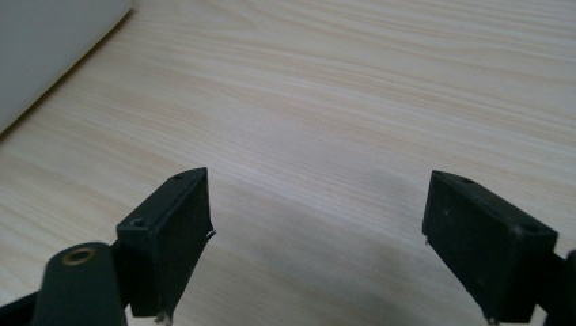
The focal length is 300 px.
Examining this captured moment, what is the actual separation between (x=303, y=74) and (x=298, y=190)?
0.237 ft

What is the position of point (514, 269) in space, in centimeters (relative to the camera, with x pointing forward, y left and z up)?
(6.3, -4.9, -2.3)

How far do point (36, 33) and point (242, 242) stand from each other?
16.3 centimetres

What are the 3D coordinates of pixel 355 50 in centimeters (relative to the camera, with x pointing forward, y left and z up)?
(17.6, -4.0, 6.7)

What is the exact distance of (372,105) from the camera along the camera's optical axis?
15.6 cm

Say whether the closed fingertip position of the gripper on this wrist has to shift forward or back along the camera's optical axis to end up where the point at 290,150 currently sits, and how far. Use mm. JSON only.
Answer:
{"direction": "forward", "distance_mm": 33}

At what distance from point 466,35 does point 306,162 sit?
13.0 centimetres

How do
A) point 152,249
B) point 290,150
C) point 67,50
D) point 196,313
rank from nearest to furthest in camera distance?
point 152,249 → point 196,313 → point 290,150 → point 67,50

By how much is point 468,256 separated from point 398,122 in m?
0.086

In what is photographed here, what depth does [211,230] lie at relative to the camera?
0.405 ft

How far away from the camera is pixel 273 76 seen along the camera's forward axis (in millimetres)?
169

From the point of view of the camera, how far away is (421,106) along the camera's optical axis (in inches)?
6.05

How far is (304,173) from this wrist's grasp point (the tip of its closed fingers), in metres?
0.026

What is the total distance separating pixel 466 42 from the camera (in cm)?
17.4

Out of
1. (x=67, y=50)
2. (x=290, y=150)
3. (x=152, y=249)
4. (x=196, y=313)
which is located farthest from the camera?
(x=67, y=50)

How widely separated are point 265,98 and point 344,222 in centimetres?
7.9

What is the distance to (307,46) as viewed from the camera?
180mm

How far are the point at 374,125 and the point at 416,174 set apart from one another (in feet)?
0.105

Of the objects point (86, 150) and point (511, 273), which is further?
point (86, 150)

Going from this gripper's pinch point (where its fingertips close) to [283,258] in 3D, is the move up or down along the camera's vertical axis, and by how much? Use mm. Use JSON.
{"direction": "down", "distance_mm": 33}

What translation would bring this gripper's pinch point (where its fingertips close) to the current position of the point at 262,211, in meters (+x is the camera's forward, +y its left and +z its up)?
(0.018, 0.020, -0.015)

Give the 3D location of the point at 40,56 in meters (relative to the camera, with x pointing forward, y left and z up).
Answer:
(0.165, 0.140, 0.060)

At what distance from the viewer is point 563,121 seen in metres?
0.145

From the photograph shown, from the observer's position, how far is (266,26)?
19.1cm

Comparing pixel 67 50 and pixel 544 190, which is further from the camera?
pixel 67 50

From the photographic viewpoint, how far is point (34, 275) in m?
0.122

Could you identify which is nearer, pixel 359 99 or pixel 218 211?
pixel 218 211
